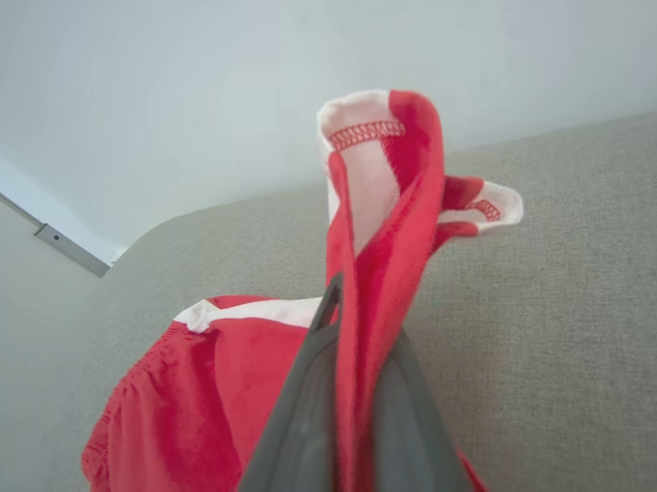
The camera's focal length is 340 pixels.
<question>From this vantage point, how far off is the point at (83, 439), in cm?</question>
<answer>26 centimetres.</answer>
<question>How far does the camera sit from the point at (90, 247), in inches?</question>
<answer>42 inches.</answer>
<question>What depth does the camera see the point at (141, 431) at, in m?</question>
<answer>0.18 metres.</answer>
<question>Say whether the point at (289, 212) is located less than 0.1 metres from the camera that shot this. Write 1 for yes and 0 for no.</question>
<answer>0</answer>
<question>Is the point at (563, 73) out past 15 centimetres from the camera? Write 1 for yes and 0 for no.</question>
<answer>1</answer>
